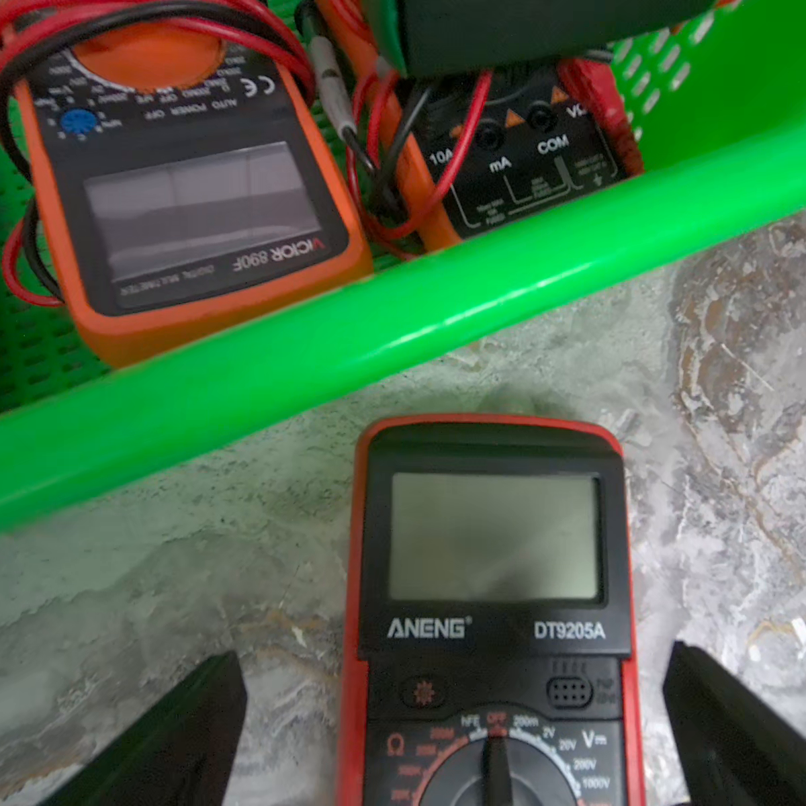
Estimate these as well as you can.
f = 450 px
To aim at the bright green perforated plastic basket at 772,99, where should the TCP go, across and up or down (m)? No need to be exact. Just the number. Positive means right and down. -> (0.08, -0.10)
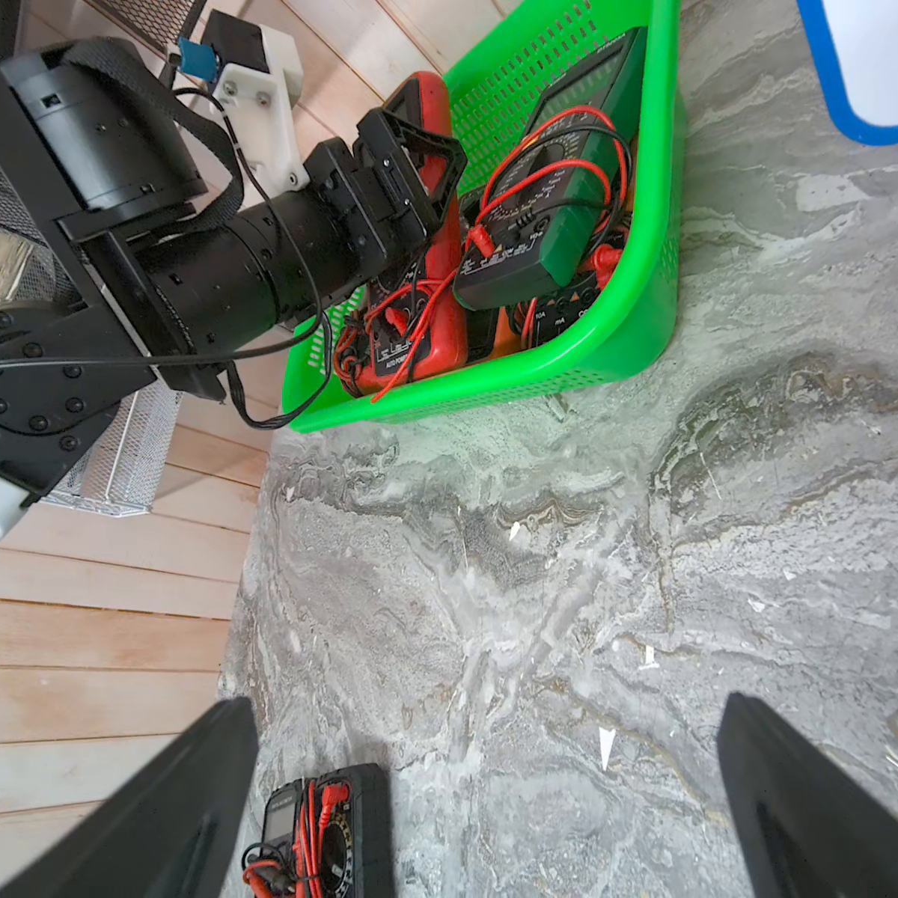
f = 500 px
To aim at the dark green multimeter, where should the TCP go, across and up or down (m)? No need to be exact. Just the number. Count right and down as positive. -> (0.02, -0.07)
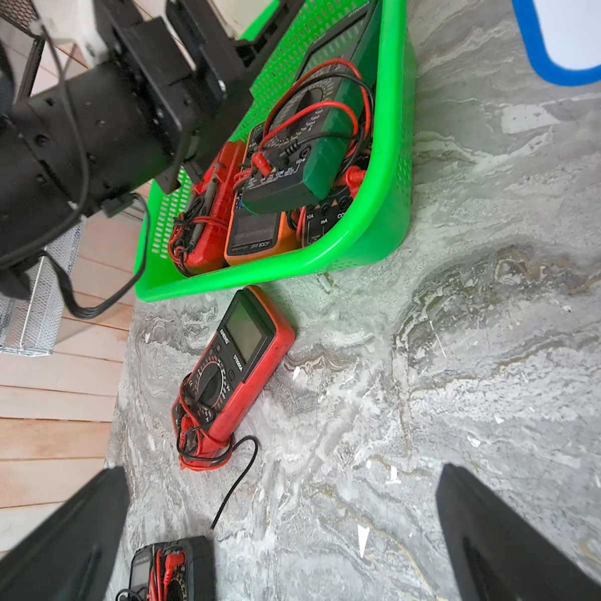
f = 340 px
To aim at the dark green multimeter at 299,182, where should the TCP go, across and up or down (m)? No need to be exact. Just the number. Count right and down as positive. -> (0.01, -0.05)
